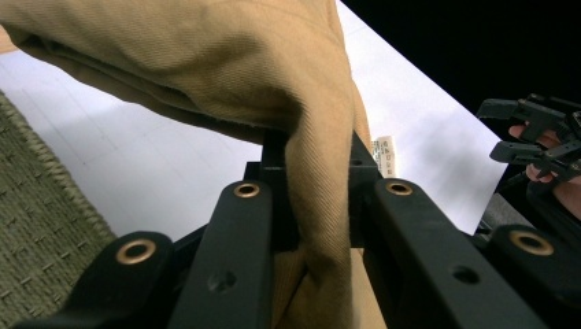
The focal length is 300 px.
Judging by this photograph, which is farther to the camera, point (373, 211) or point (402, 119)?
point (402, 119)

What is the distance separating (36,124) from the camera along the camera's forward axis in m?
0.272

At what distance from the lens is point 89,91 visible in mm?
307

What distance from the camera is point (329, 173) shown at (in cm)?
8.2

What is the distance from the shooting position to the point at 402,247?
2.46 inches

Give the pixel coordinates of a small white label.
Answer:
(384,147)

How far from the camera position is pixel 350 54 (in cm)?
50.4

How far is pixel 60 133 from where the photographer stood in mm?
275

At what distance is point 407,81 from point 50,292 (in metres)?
0.541

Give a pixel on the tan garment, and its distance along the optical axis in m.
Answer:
(322, 199), 0.079 m

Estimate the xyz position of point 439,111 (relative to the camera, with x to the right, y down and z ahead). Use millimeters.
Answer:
(251, -90, 502)

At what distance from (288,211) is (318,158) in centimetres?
1.8

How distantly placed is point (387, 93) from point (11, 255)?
1.582 feet

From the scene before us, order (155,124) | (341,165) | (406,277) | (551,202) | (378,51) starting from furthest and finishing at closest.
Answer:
(378,51) → (551,202) → (155,124) → (341,165) → (406,277)

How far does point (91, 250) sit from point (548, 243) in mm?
280

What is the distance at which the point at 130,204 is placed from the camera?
264 millimetres

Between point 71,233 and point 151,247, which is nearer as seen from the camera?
point 151,247

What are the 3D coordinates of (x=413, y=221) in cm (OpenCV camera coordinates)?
(2.8, 1.3, 6.7)

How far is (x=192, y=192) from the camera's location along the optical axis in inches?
11.38
